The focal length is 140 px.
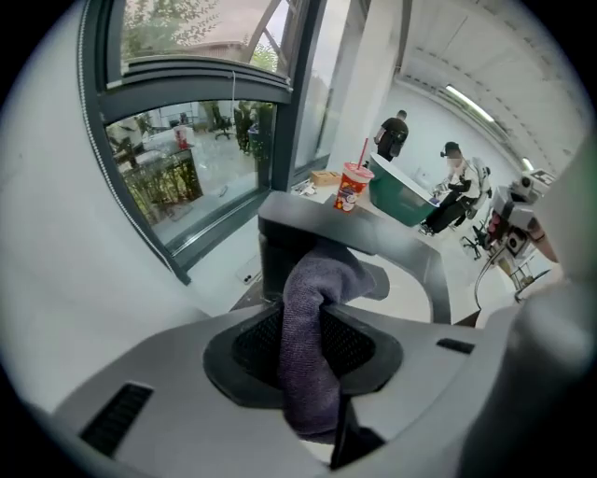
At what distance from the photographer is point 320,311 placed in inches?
3.89

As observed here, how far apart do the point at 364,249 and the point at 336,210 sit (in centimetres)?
4.2

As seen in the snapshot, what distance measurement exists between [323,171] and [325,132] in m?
0.664

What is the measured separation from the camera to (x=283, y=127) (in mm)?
644

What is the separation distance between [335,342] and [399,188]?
7.186 ft

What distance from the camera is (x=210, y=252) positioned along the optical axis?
0.603m

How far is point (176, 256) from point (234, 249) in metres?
0.269

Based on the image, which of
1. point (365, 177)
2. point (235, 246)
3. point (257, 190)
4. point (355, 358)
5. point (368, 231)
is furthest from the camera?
point (257, 190)

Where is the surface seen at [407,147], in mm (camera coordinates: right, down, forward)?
(2845, -2295, 2764)

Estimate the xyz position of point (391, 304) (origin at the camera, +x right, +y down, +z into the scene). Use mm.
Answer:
(208, 156, 261)

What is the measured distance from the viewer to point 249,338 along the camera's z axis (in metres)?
0.067

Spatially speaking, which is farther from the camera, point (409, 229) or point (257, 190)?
point (409, 229)

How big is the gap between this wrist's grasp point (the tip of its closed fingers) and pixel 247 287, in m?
0.506

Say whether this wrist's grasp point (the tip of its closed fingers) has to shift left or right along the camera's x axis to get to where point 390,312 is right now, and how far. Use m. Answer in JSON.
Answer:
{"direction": "right", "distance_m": 0.191}

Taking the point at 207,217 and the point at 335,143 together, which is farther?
the point at 335,143

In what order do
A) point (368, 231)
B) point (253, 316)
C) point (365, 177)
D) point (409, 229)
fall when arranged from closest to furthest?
1. point (253, 316)
2. point (368, 231)
3. point (365, 177)
4. point (409, 229)

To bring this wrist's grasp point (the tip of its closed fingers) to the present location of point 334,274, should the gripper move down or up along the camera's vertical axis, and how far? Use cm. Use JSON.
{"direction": "up", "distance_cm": 2.1}

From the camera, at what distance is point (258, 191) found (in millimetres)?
922

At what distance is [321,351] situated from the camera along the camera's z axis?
0.095 meters

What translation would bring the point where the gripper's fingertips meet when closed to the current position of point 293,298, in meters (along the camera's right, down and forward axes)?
(-0.012, -0.006, -0.010)

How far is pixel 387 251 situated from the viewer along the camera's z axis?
1.193 feet

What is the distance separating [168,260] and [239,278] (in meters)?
0.281

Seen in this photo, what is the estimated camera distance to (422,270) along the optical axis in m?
0.332

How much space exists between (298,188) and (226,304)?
940 mm

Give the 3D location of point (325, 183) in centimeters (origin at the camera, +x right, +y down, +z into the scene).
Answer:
(24.6, -47.0, 123.0)

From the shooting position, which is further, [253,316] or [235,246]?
[235,246]

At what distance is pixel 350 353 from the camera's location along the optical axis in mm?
67
